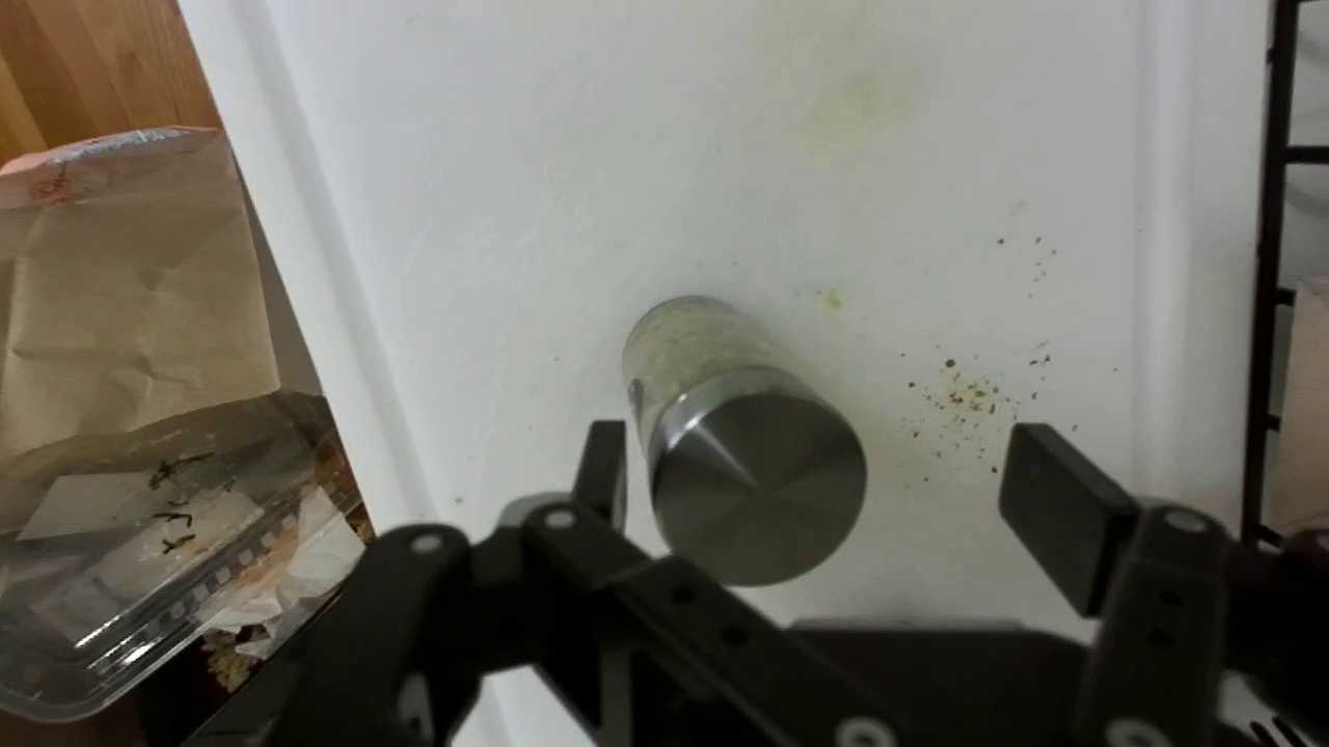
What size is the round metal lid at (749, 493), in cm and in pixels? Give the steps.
Real size ≈ 4.5 cm
Endpoints: (663, 536), (857, 440)
Apparent size = √((857 − 663)² + (536 − 440)²) = 216 px
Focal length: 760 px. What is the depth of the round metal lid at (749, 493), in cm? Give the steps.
Distance from the camera = focal length × real size / apparent size = 760 × 4.5 / 216 = 15.8 cm
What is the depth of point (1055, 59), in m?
0.23
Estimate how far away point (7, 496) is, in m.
0.39
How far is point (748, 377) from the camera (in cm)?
16.3
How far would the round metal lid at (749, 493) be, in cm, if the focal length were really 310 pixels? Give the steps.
Distance from the camera = focal length × real size / apparent size = 310 × 4.5 / 216 = 6.5 cm
